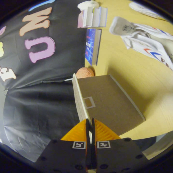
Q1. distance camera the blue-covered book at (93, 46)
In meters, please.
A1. ~0.394 m

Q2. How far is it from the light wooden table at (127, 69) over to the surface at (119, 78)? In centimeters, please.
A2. ~6.3 cm

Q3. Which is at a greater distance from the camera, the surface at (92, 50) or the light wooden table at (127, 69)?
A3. the surface at (92, 50)

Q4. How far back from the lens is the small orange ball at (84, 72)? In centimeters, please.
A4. ~54.6 cm

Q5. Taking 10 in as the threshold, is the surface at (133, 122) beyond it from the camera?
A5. no

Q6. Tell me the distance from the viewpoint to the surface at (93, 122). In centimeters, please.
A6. ~12.5 cm

